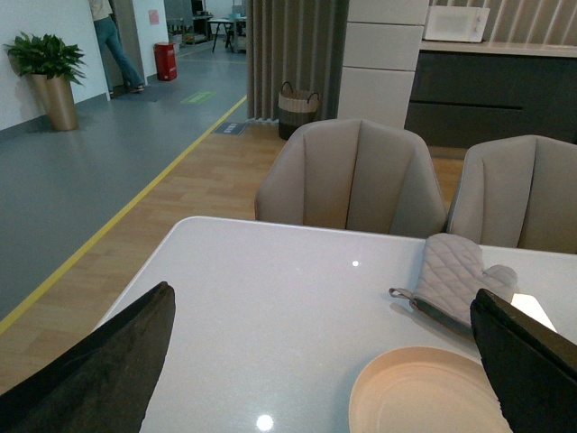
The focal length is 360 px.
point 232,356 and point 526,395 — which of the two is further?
point 232,356

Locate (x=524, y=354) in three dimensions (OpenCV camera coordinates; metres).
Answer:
(0.053, 0.030, 0.080)

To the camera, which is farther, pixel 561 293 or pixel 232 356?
pixel 561 293

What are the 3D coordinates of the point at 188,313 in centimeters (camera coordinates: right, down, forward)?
(-15.6, 14.4, 56.5)

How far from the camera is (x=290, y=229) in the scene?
31.21 inches

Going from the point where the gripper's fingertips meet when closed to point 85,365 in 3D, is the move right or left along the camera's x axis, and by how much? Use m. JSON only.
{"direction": "left", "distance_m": 0.047}

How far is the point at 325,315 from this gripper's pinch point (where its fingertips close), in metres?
0.489

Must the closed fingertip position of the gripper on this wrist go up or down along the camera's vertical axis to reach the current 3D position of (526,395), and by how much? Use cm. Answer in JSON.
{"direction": "down", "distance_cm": 1.8}

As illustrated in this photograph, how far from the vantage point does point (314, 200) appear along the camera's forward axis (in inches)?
37.04

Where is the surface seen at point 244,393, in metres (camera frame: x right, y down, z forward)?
(-0.054, 0.215, 0.448)

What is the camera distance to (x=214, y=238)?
2.455 feet

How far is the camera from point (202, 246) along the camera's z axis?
72.1cm

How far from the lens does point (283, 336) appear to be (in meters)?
0.530

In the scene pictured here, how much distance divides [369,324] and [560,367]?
50.7 centimetres

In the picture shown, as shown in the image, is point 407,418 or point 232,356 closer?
point 407,418

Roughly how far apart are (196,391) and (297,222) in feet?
1.894

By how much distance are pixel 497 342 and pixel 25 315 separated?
1820 millimetres

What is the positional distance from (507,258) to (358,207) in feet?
1.147

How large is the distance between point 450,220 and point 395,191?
5.60 inches

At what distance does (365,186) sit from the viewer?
2.940 ft

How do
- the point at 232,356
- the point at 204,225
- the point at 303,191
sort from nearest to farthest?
the point at 232,356, the point at 204,225, the point at 303,191

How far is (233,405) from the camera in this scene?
0.435 metres

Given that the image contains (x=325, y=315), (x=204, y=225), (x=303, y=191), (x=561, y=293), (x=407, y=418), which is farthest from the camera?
(x=303, y=191)

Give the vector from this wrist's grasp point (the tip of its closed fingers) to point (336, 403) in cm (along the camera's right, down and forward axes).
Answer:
(5.1, 20.2, 33.8)

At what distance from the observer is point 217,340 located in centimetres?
52.0

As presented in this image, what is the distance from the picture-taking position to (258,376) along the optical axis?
0.470 m
